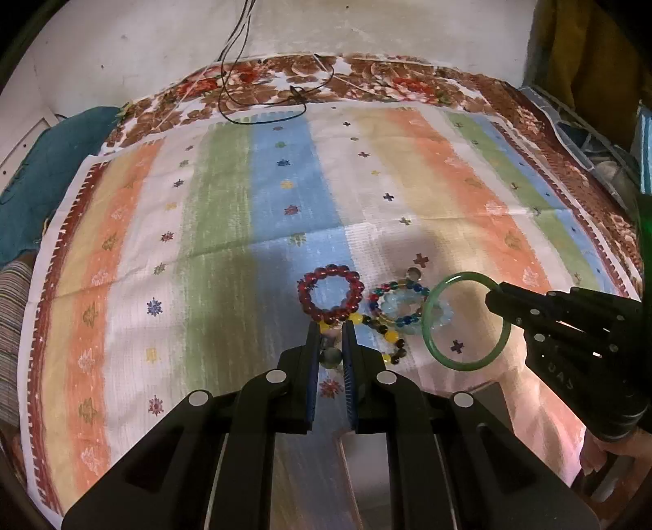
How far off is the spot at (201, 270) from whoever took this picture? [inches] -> 11 inches
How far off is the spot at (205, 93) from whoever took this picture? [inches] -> 21 inches
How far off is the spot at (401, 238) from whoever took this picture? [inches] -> 12 inches
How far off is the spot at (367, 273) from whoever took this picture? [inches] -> 11 inches
